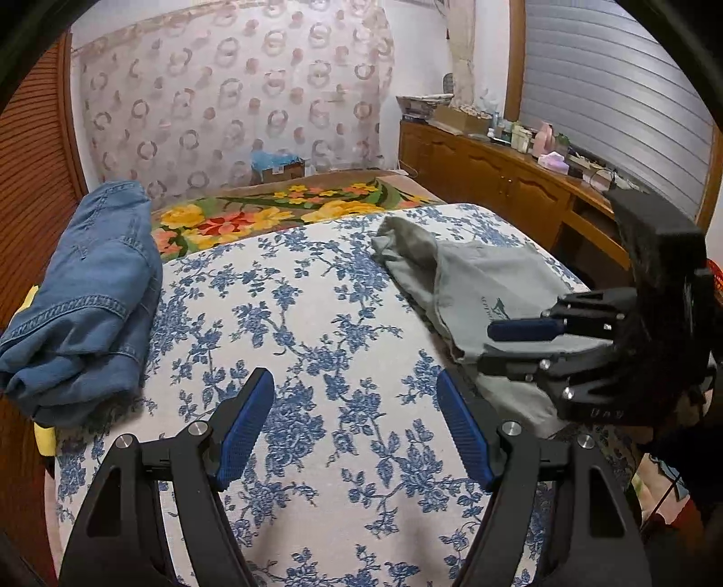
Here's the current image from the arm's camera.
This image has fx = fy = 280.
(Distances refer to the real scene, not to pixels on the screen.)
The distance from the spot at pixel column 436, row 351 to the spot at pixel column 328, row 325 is 9.5 cm.
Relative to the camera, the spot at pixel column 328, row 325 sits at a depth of 24.5 cm.
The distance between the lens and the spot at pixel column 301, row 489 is 14.3 cm.
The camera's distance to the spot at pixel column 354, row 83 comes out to 150.2 cm.
